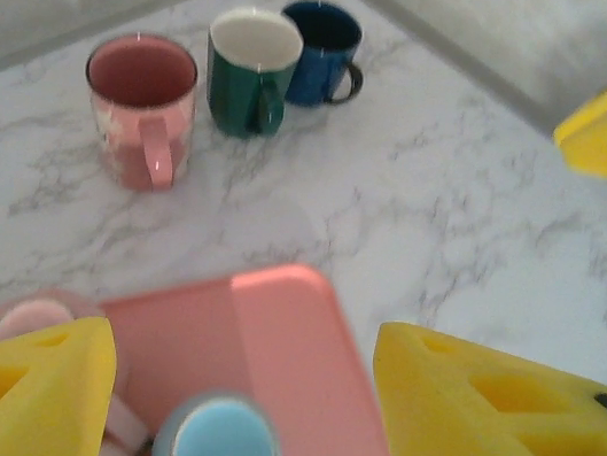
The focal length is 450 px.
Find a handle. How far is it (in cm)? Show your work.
Location: (155, 141)
Edge pixels: (150, 119), (164, 188)
Span in pixels = √((164 − 150)² + (188 − 119)²) = 70 px
Physical span ≈ 5.3 cm
Depth = focal length × physical span ÷ span in pixels = 450 × 5.3 ÷ 70 = 34.1 cm
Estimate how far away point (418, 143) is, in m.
0.518
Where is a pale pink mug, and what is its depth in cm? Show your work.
Location: (142, 76)
Edge pixels: (141, 33), (141, 190)
Span in pixels = 190 − 33 = 157 px
Physical span ≈ 13.7 cm
Depth = focal length × physical span ÷ span in pixels = 450 × 13.7 ÷ 157 = 39.3 cm
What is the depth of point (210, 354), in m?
0.357
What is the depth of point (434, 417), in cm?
6.8
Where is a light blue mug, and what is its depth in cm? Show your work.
Location: (216, 438)
Edge pixels: (157, 436), (275, 436)
Span in pixels = 275 − 157 = 118 px
Physical span ≈ 6.6 cm
Depth = focal length × physical span ÷ span in pixels = 450 × 6.6 ÷ 118 = 25.2 cm
